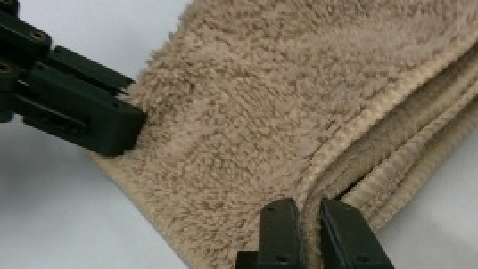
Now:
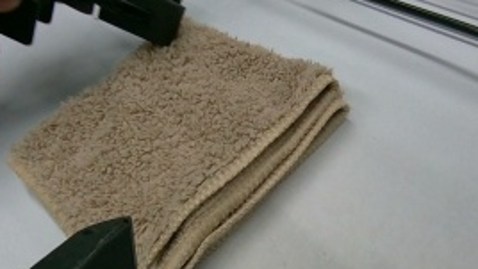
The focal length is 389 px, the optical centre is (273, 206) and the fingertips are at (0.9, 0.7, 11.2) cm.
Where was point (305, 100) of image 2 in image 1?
[476, 31]
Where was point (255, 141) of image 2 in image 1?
[396, 83]
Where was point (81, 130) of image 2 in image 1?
[171, 112]
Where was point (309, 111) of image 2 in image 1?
[477, 51]
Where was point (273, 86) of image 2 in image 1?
[415, 22]
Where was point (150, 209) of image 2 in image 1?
[268, 200]
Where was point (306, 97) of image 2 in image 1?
[476, 28]
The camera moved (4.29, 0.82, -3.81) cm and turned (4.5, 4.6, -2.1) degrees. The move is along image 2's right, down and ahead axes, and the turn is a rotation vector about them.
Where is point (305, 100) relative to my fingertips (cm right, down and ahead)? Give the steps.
In image 1: (476, 31)
Lens distortion: small
Without the rotation = (476, 31) rotated by (-4.5, -4.6, 2.1) degrees = (438, 79)
Disparity in x = 438 - 305 = 133 px
Pixels from centre = 438 - 273 = 165 px
Depth = (focal length * move right - pixels from centre * move ahead) / disparity = (389 * 4.29 - 165 * (-3.81)) / 133 = (1668.81 - (-628.65)) / 133 = 2297.46 / 133 = 17.3 cm
Right of the camera = (x - centre x) * depth / focal length = (305 - 273) * 17.3 / 389 = 1.4 cm
Down from the camera = (y - centre y) * depth / focal length = (100 - 206) * 17.3 / 389 = -4.7 cm
Offset = (right, down, depth) - fingertips = (1.4, -4.7, 17.3) - (0.9, 0.7, 11.2) = (0.5, -5.4, 6.1) cm
Between the fingers? no
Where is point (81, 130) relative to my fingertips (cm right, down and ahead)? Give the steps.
In image 1: (171, 112)
Lens distortion: small
Without the rotation = (171, 112) rotated by (-4.5, -4.6, 2.1) degrees = (142, 138)
Disparity in x = 142 - 81 = 61 px
Pixels from centre = 142 - 273 = -131 px
Depth = (focal length * move right - pixels from centre * move ahead) / disparity = (389 * 4.29 - (-131) * (-3.81)) / 61 = (1668.81 - 499.11) / 61 = 1169.7 / 61 = 19.2 cm
Right of the camera = (x - centre x) * depth / focal length = (81 - 273) * 19.2 / 389 = -9.5 cm
Down from the camera = (y - centre y) * depth / focal length = (130 - 206) * 19.2 / 389 = -3.8 cm
Offset = (right, down, depth) - fingertips = (-9.5, -3.8, 19.2) - (0.9, 0.7, 11.2) = (-10.4, -4.5, 8.0) cm
Between the fingers? no
